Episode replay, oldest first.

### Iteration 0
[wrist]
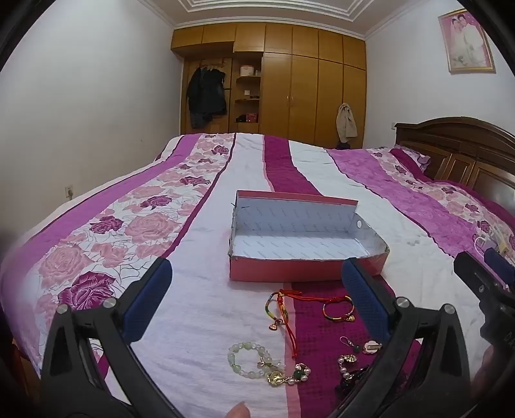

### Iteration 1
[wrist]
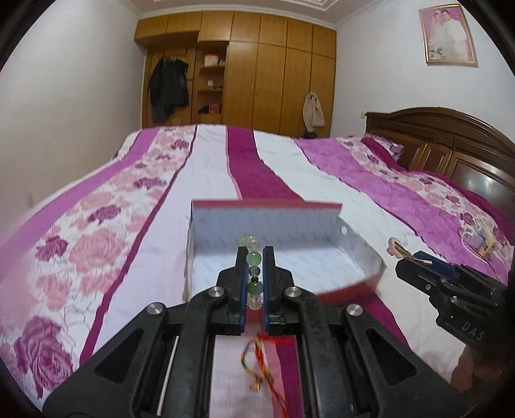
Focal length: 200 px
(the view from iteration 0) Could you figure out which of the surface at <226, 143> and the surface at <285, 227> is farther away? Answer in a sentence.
The surface at <226, 143> is more distant.

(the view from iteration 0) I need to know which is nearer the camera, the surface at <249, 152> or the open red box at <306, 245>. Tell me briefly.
The open red box at <306, 245>, it seems.

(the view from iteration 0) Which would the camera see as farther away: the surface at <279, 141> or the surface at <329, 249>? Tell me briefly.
Looks like the surface at <279, 141>.

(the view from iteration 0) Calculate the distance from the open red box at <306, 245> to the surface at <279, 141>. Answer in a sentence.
That's roughly 1.11 m.

